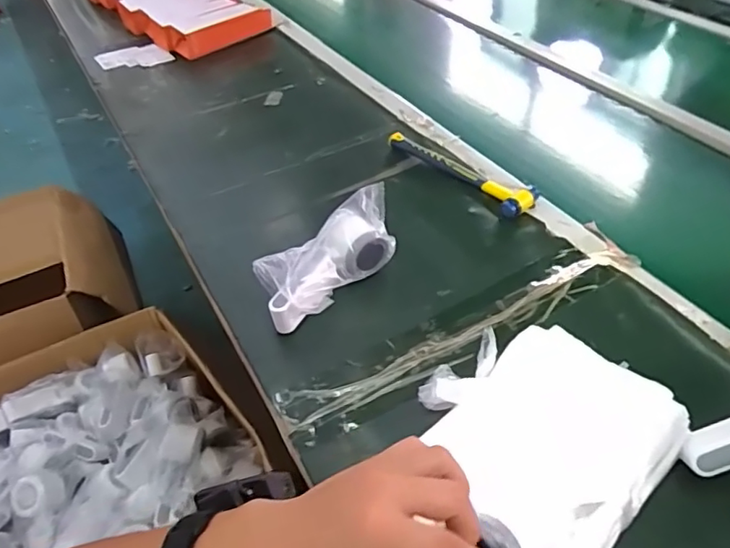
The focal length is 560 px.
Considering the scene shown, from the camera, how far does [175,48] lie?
1.152 metres

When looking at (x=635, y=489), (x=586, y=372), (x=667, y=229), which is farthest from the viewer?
(x=667, y=229)

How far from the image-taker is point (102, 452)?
91.4 centimetres

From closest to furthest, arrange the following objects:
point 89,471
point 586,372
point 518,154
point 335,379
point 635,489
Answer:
point 635,489 → point 586,372 → point 335,379 → point 89,471 → point 518,154

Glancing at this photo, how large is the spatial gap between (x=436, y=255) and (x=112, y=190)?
170.6 cm

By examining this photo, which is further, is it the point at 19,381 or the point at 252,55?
the point at 252,55

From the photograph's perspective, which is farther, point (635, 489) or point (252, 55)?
point (252, 55)

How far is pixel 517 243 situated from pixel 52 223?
1.133 m

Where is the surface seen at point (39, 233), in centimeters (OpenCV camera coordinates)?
(-76.7, -9.4, 133.0)

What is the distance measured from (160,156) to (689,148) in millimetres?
1538

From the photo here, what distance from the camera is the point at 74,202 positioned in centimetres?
137.2

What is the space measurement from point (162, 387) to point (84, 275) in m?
0.538

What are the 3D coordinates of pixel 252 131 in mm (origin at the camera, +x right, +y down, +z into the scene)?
(-184, -233, 924)

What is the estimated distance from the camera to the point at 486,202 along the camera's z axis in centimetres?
74.8

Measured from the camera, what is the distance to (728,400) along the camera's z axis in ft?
1.626

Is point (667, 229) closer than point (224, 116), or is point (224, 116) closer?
point (224, 116)

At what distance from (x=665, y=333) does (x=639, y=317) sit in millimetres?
28

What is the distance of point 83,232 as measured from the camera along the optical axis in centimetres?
135.4

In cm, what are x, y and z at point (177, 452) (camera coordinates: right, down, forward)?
(-29.0, 27.6, 87.2)

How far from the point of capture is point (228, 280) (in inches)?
28.54

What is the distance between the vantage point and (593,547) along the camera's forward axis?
1.343 feet

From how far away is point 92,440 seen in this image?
91.8 cm

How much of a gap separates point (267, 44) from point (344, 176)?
1.709 ft
